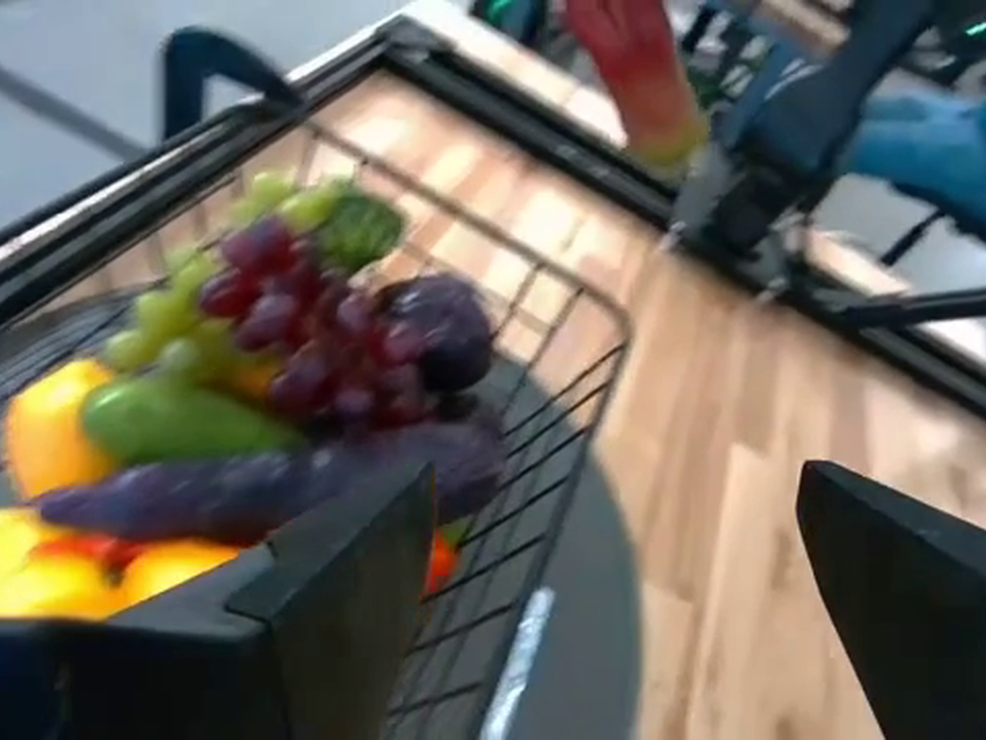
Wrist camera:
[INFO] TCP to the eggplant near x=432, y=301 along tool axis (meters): 0.207
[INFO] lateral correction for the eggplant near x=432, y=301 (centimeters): left: 7.6
